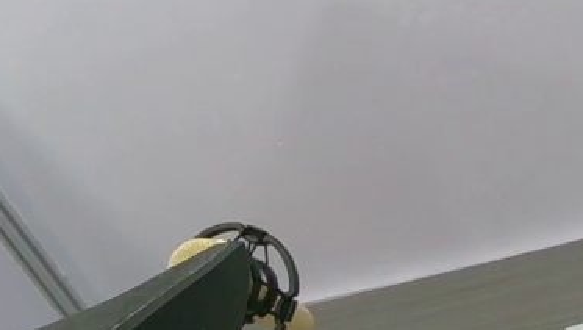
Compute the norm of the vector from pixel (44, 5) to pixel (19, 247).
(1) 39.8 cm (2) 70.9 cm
(1)
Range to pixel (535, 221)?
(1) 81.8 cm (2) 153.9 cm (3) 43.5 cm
(1)
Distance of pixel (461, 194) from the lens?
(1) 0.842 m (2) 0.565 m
(1)
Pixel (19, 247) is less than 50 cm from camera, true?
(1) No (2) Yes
(1)
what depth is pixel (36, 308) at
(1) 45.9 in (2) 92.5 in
(1)
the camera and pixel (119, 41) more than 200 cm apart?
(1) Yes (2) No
(2)
